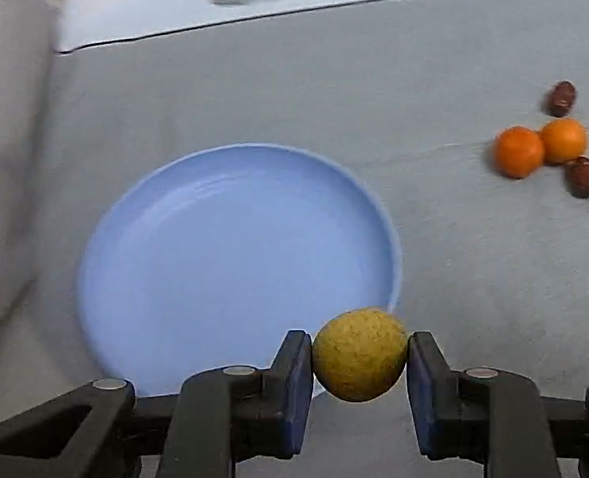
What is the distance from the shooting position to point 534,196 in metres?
0.392

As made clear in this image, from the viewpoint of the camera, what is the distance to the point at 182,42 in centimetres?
52.9

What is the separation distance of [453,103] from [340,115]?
9.1 centimetres

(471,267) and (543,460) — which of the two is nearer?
(543,460)

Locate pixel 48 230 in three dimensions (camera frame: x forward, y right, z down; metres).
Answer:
(0.413, -0.183, -0.004)

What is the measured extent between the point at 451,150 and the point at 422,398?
34.4 cm

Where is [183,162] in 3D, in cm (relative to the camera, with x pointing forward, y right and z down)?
(40.6, -7.8, -5.3)

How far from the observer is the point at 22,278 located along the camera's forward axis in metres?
0.362

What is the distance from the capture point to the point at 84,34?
0.544 meters

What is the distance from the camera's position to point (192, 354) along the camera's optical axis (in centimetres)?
34.4

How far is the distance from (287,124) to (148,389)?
9.12 inches

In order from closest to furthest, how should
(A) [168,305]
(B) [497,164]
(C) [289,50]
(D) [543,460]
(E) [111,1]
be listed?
1. (D) [543,460]
2. (A) [168,305]
3. (B) [497,164]
4. (C) [289,50]
5. (E) [111,1]

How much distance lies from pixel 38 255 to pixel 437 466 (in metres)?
0.300

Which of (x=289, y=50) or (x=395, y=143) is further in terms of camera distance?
(x=289, y=50)

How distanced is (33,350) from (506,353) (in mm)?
287

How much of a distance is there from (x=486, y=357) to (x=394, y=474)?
88 millimetres

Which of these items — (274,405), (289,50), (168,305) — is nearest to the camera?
(274,405)

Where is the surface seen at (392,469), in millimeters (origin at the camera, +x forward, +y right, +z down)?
(299, 50, 125)

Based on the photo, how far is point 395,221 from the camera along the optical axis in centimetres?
39.2

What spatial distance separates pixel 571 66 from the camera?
0.465m

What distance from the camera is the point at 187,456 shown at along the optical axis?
7.7 centimetres

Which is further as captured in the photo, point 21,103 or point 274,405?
point 21,103

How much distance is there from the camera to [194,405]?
92 mm
